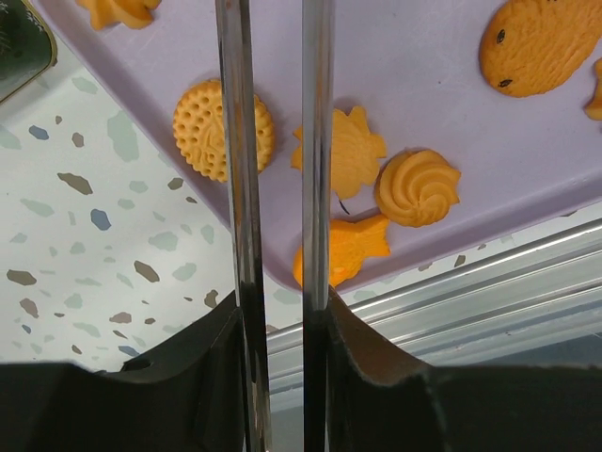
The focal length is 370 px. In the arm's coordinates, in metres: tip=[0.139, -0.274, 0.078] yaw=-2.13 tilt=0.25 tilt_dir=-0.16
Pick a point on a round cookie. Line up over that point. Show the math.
Round cookie: at (203, 128)
Where the gripper would land: (302, 207)
Offset right in the image: about -0.044 m
Offset up in the image: about 0.046 m
Image right, in the arm's axes = (cos(yaw), sin(yaw)) = (cos(-2.13), sin(-2.13)) = (-0.531, -0.848)
Image up, in the arm's axes = (-sin(yaw), cos(yaw)) = (0.848, -0.531)
Move = offset right * image right + offset up * image up = -0.044 * (-0.531, -0.848) + 0.046 * (0.848, -0.531) = (0.062, 0.013) m
Target = tip + move = (0.139, -0.274) + (0.062, 0.013) = (0.201, -0.261) m
Length of the move = sqrt(0.062^2 + 0.013^2) = 0.063 m
Lined up before the move (within 0.02 m)? 0.063 >= 0.02, so no
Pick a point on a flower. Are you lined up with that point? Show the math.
Flower: at (347, 152)
Where the gripper would land: (302, 207)
Offset right in the image: about 0.022 m
Offset up in the image: about 0.038 m
Image right, in the arm's axes = (cos(yaw), sin(yaw)) = (cos(-2.13), sin(-2.13)) = (-0.531, -0.848)
Image up, in the arm's axes = (-sin(yaw), cos(yaw)) = (0.848, -0.531)
Move = offset right * image right + offset up * image up = 0.022 * (-0.531, -0.848) + 0.038 * (0.848, -0.531) = (0.021, -0.039) m
Target = tip + move = (0.139, -0.274) + (0.021, -0.039) = (0.160, -0.313) m
Length of the move = sqrt(0.021^2 + (-0.039)^2) = 0.044 m
Lined up (within 0.02 m)? 0.044 >= 0.02, so no
